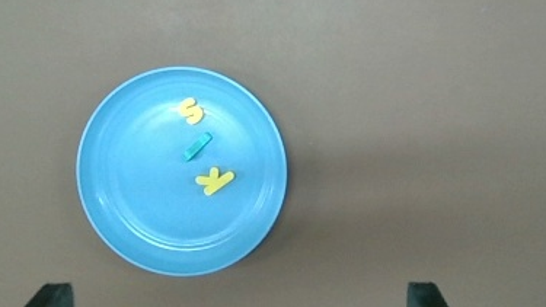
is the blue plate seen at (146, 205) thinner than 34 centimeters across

Yes

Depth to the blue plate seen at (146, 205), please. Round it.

~55 centimeters

